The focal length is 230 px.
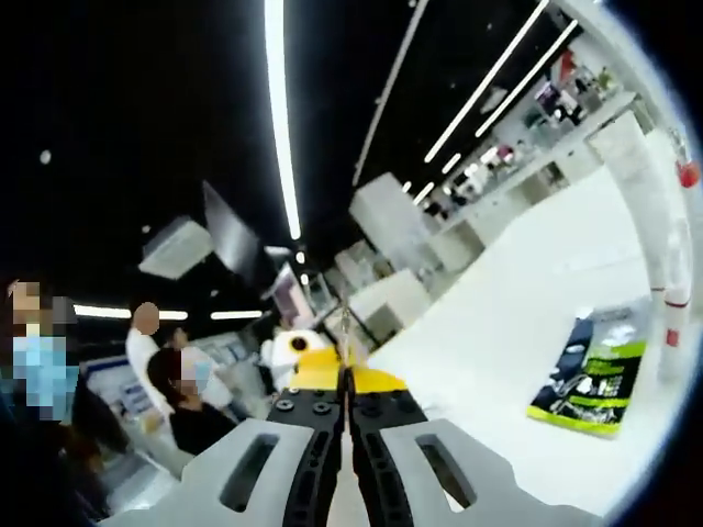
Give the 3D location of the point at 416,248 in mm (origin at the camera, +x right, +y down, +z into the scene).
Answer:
(1212, -262, 4053)

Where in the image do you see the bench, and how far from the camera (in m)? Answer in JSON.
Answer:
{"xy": [516, 318], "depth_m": 0.324}

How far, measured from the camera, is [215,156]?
82.70 inches

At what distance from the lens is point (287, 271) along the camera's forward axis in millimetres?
924

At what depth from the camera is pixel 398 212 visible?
14.129ft

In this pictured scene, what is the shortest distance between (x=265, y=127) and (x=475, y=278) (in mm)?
2548

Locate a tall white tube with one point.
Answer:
[659,220]

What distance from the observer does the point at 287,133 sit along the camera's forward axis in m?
2.044

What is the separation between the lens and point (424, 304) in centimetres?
221.1

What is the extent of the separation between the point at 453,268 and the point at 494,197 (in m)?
1.582

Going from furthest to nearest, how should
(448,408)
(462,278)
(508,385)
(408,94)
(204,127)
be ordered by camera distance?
(408,94)
(204,127)
(462,278)
(448,408)
(508,385)

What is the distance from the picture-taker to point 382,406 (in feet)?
0.232

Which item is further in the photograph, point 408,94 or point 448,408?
point 408,94

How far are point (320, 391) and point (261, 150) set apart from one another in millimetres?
2976

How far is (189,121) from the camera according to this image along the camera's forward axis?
150.0 cm

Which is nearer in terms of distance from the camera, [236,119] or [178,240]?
[236,119]

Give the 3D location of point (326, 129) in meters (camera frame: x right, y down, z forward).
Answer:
(-0.308, -1.852, 2.821)

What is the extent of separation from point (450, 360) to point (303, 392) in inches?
14.86

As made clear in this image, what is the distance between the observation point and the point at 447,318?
1.818 ft
